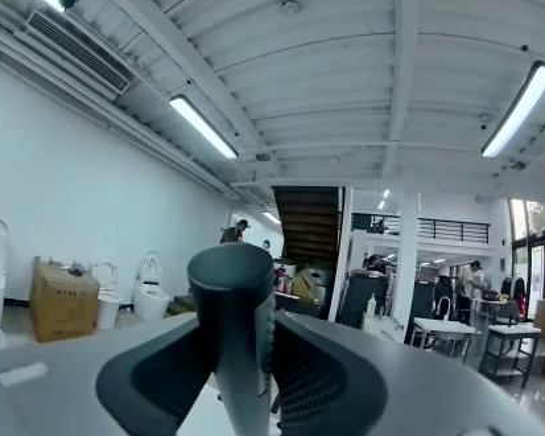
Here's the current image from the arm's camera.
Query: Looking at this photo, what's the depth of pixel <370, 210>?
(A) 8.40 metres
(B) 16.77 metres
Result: A
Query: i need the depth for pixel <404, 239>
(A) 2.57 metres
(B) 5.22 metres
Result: A
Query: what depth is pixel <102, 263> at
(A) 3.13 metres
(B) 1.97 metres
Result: B
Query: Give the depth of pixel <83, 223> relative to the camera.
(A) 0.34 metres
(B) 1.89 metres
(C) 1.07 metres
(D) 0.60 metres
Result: B
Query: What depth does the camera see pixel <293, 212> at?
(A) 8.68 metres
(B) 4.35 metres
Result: B
